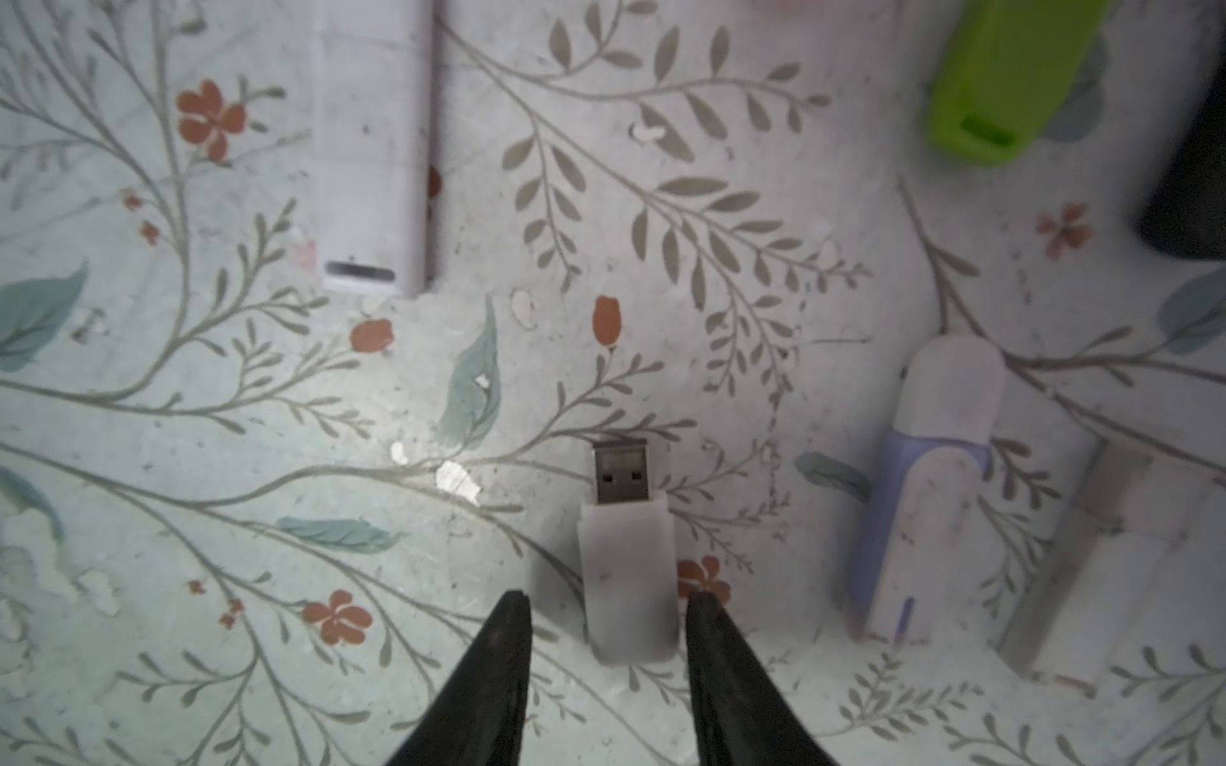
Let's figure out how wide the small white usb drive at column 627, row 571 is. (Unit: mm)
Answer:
Around 21 millimetres, I'd say.
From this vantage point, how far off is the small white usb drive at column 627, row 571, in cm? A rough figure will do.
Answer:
I'd say 9 centimetres.
